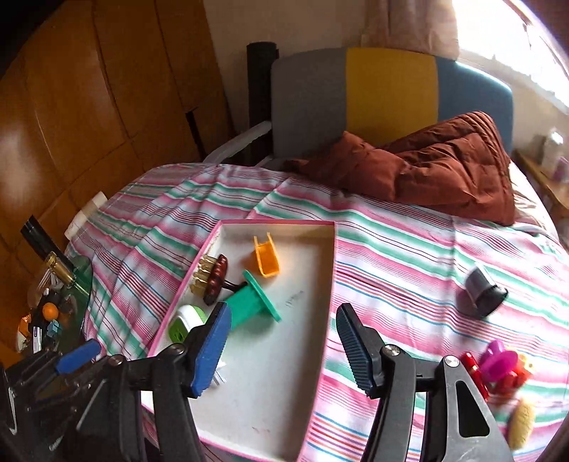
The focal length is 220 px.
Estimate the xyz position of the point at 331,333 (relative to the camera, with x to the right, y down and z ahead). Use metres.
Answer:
(0.053, 0.092, 0.222)

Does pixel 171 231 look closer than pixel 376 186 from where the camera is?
No

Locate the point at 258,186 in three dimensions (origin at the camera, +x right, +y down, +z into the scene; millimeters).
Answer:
(-55, -136, 462)

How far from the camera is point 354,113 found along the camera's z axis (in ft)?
2.40

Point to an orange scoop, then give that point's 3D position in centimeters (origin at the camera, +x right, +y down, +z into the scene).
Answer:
(267, 257), at (-2.1, 1.2, 28.4)

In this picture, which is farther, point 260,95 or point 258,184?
point 260,95

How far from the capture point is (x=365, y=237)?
1.001ft

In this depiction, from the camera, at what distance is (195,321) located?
199 mm

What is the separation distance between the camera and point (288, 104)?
848 millimetres

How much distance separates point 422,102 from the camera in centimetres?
55.9

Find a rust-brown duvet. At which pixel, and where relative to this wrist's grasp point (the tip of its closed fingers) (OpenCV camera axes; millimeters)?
(426, 164), offset (274, -199, 201)

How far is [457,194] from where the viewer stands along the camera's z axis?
288 mm

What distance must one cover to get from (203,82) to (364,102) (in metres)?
0.98

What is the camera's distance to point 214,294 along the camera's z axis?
0.23m

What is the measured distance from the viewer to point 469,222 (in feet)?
0.96

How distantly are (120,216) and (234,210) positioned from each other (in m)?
0.43

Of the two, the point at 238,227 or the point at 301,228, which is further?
the point at 238,227

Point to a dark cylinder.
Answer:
(483, 291)

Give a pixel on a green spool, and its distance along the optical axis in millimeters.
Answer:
(254,300), 227 millimeters

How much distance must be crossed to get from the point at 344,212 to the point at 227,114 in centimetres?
133.9

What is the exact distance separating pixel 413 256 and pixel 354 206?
13.3 cm
